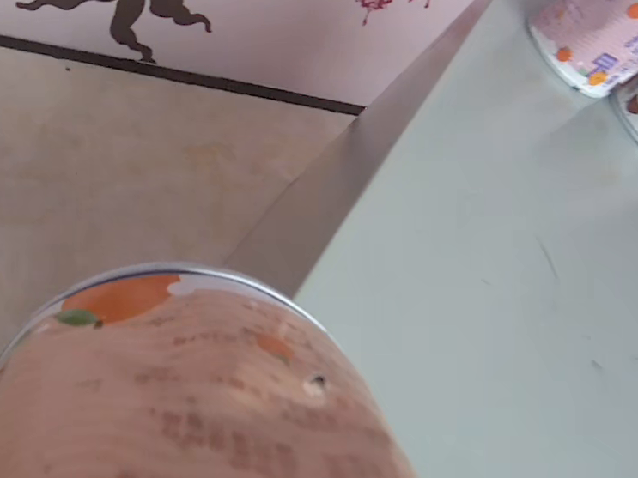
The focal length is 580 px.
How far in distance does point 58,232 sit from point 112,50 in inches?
11.36

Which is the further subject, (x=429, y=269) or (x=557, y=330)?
(x=557, y=330)

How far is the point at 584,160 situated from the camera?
15.93 inches

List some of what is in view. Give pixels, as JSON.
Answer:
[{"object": "orange-label can", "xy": [179, 435]}]

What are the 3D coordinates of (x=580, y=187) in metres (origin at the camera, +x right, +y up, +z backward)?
(0.141, 0.029, -0.383)

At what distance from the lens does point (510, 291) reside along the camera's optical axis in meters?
0.29

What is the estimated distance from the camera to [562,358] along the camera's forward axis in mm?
288

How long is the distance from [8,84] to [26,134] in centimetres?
6.4

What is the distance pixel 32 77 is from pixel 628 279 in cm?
56.4

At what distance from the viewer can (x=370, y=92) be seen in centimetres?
99.8

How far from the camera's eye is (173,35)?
0.73 metres

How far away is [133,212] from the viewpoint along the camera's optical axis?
1.965 feet

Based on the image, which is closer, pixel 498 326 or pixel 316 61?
pixel 498 326

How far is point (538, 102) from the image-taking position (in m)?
0.41

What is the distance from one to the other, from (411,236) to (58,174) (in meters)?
0.43

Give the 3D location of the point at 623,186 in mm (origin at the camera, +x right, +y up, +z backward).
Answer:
(177, 32, -418)

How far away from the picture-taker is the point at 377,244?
24.7 cm

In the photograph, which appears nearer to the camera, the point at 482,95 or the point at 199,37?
the point at 482,95
